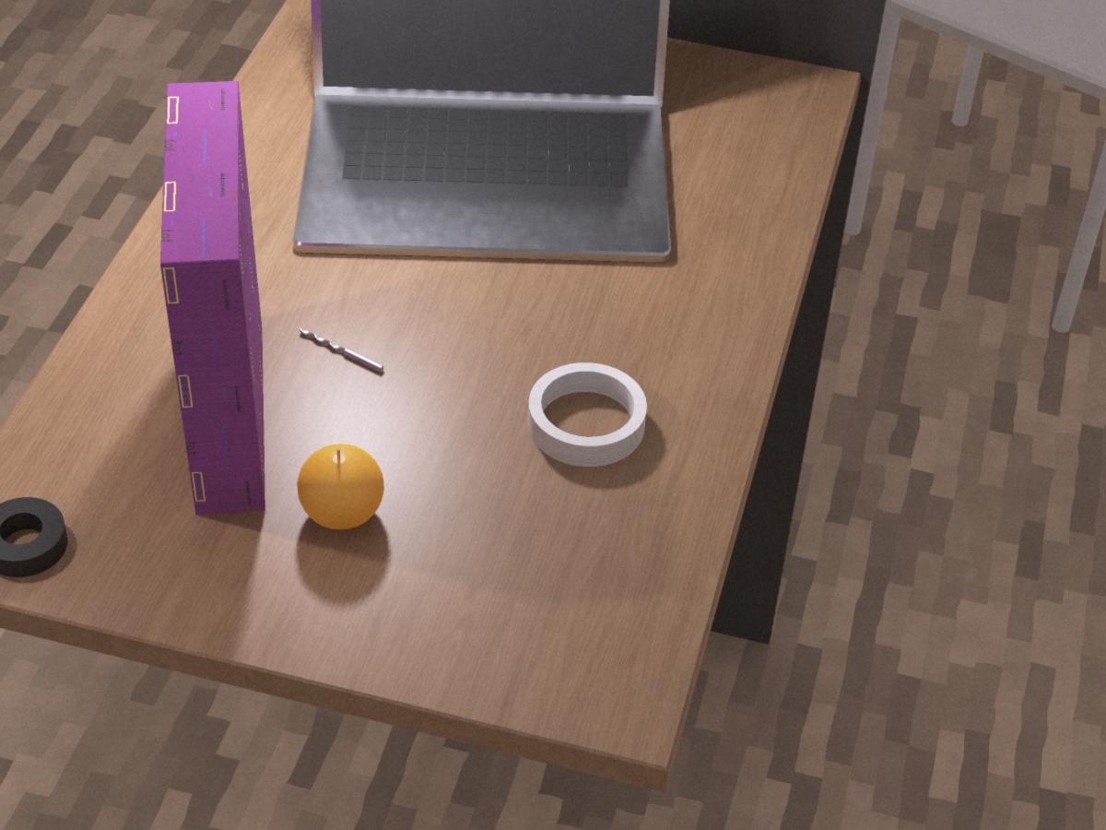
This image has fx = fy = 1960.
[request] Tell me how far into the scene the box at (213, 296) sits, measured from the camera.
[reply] 1.4 m
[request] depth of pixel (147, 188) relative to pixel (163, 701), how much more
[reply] 0.7 m
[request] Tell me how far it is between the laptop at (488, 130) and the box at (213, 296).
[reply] 0.6 m
